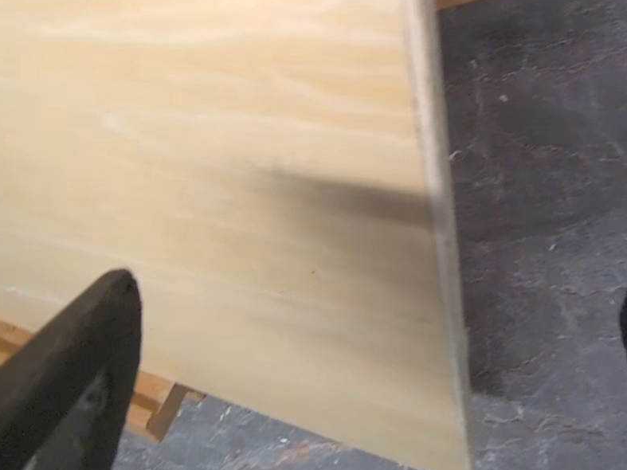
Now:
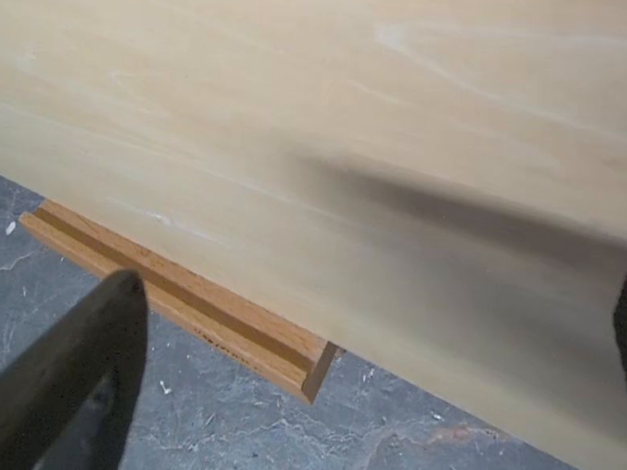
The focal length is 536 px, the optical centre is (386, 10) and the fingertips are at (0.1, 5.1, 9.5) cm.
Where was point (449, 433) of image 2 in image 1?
[293, 453]
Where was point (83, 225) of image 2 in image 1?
out of view
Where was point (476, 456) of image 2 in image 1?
[315, 469]
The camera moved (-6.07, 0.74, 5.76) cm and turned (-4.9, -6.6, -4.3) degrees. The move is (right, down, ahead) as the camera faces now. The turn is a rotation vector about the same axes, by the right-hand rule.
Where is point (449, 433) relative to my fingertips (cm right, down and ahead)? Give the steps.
Same point in image 1: (293, 453)
Lens distortion: small
Without the rotation = (293, 453) rotated by (4.9, 6.6, 4.3) degrees = (331, 370)
Shift in x = 331 − 449 = -118 px
Pixels from centre = 331 − 386 = -55 px
Depth = (focal length × move right − pixels from centre × move ahead) ÷ shift = (536 × (-6.07) − (-55) × 5.76) ÷ (-118) = (-3253.52 − (-316.8)) ÷ (-118) = -2936.72 ÷ (-118) = 24.9 cm
Right of the camera ≈ 3.0 cm
Down from the camera ≈ 18.4 cm
From the fingertips = (right, down, depth) − fingertips = (3.0, 18.4, 24.9) − (0.1, 5.1, 9.5) = (2.9, 13.3, 15.4) cm
Between the fingers? no
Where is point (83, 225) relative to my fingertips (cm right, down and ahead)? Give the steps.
Same point in image 1: out of view, so can't triangulate
Estimated depth ≈ 29.5 cm
Right of the camera ≈ -16.7 cm
Down from the camera ≈ 11.1 cm
From the fingertips = (right, down, depth) − fingertips = (-16.7, 11.1, 29.5) − (0.1, 5.1, 9.5) = (-16.8, 6.0, 20.0) cm
Between the fingers? no
